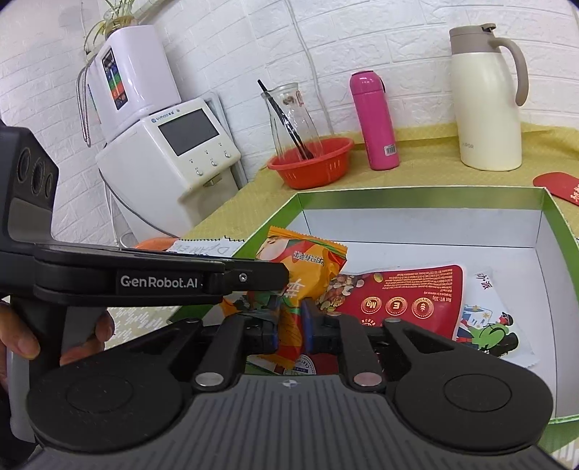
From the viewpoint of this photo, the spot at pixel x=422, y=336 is 7.4 centimetres away.
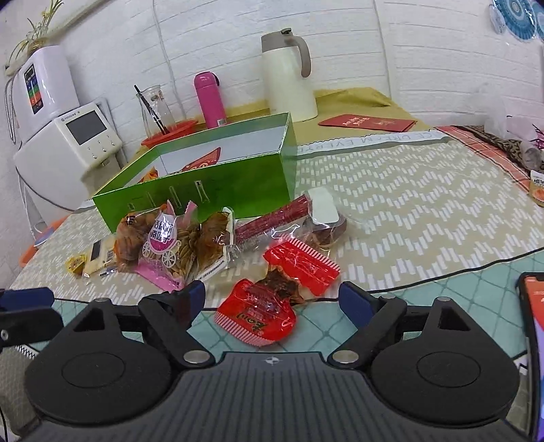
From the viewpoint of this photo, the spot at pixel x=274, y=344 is 14.6 centimetres away.
